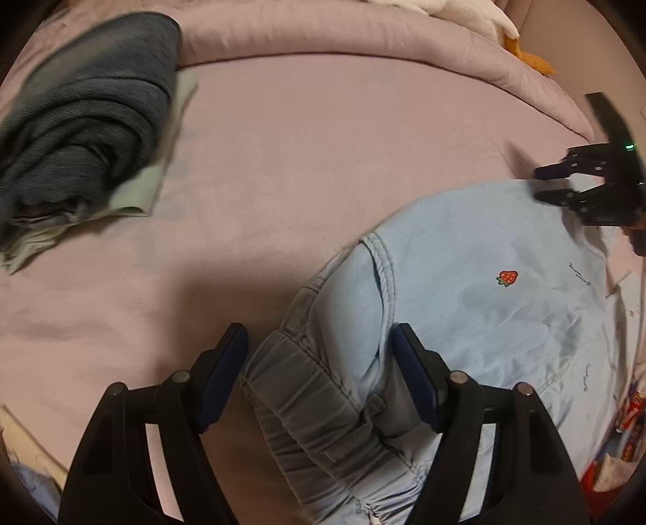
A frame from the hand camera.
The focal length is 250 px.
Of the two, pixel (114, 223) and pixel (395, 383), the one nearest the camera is pixel (395, 383).
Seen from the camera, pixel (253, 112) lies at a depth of 18.3 cm.
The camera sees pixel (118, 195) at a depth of 11.7 cm.
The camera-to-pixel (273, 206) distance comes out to 15.1 cm.
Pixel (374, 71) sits 23.8 cm from the camera.
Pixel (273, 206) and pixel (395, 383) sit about 12.1 cm from each other.
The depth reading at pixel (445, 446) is 4.5 cm.
